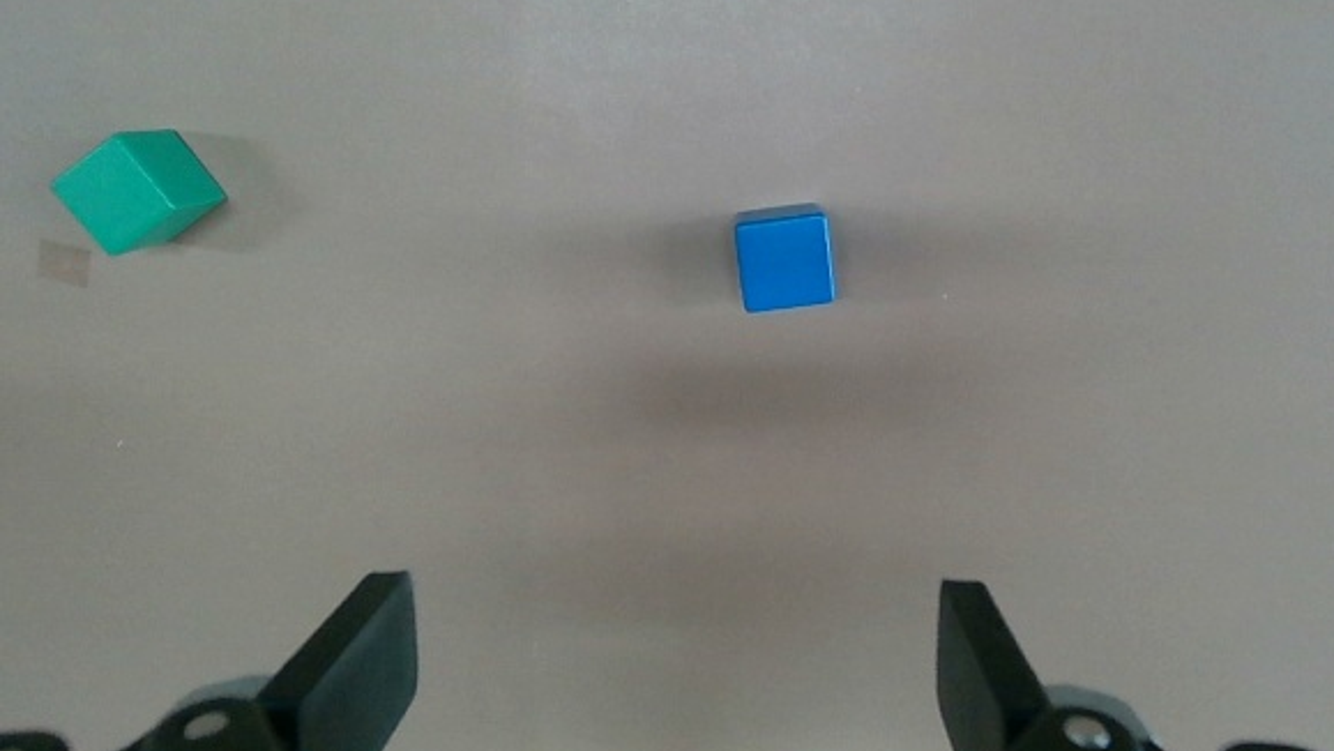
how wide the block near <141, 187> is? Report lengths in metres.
Around 0.067m, I'd say.
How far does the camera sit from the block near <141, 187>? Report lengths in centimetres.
I'd estimate 46.9cm.
